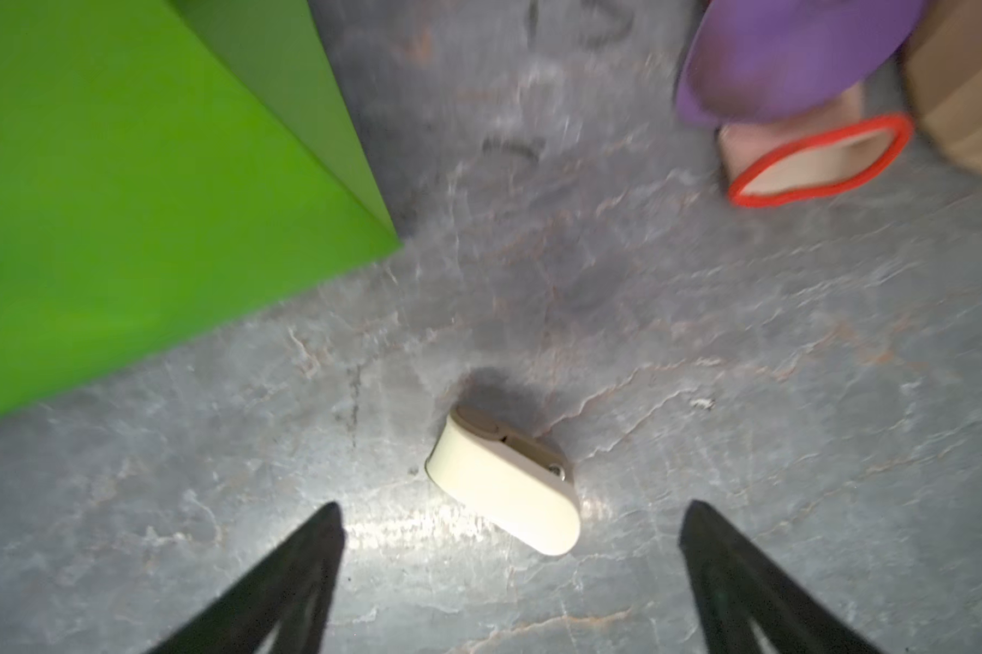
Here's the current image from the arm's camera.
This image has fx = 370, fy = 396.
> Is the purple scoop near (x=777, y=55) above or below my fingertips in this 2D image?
Above
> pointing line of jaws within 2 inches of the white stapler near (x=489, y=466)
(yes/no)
Yes
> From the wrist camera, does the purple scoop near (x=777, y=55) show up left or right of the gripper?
Right
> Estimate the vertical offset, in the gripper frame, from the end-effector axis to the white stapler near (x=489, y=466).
Down: 1.0 inches
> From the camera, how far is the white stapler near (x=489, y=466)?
5.7 inches
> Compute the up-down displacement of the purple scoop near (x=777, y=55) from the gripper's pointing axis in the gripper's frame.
Up: 4.4 inches
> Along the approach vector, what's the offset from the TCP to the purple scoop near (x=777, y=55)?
5.1 inches
